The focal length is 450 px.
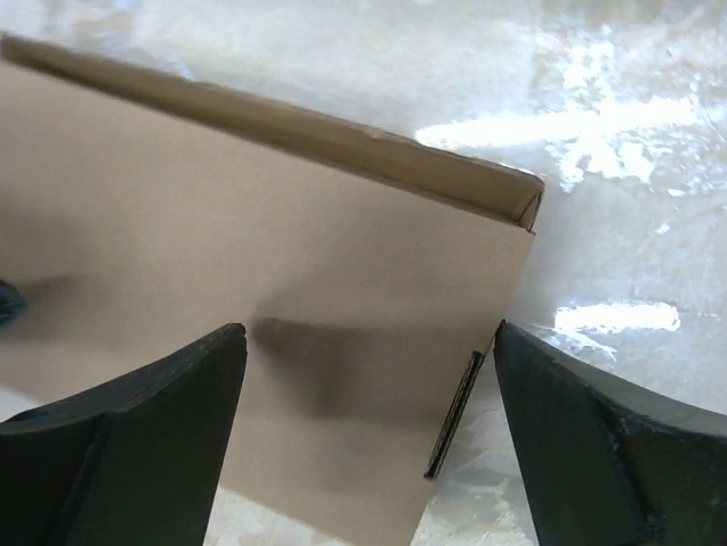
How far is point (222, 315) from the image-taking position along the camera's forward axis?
0.518ft

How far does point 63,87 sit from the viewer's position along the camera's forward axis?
15.6 centimetres

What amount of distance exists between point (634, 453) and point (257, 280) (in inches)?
4.67

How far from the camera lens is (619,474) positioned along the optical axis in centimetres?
7.5

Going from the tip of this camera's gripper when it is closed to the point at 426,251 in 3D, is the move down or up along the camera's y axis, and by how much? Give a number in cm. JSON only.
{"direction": "up", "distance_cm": 2.7}

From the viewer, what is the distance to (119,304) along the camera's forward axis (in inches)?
6.53

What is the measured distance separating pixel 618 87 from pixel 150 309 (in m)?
0.181

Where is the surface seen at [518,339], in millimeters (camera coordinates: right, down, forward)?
(42, 17, 128)

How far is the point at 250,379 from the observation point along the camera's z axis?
0.159m

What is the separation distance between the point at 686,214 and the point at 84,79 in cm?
22.8

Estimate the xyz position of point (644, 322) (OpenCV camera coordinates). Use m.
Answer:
(0.098, 0.015, 0.160)

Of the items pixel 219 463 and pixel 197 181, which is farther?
pixel 197 181

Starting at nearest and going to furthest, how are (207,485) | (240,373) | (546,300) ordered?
(207,485)
(240,373)
(546,300)

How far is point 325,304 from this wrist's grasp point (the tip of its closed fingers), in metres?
0.017

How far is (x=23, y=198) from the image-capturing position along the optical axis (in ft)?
0.546

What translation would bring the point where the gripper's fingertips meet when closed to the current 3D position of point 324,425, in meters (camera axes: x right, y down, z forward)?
(-0.016, 0.033, 0.007)

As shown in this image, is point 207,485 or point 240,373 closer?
point 207,485

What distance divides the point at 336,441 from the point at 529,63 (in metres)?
0.147

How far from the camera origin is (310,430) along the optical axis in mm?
158

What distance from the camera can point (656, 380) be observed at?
0.536 ft

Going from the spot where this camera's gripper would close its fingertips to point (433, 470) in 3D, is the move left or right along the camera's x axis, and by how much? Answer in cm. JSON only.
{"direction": "right", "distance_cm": 2.2}

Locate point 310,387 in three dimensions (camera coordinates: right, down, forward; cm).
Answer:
(-2.1, 3.7, 15.5)

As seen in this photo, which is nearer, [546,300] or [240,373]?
[240,373]

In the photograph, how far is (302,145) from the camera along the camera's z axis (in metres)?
0.161

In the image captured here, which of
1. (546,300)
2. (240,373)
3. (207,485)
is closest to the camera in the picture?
(207,485)

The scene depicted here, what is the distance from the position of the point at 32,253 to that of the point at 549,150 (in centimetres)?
19.7

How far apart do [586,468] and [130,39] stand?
217mm
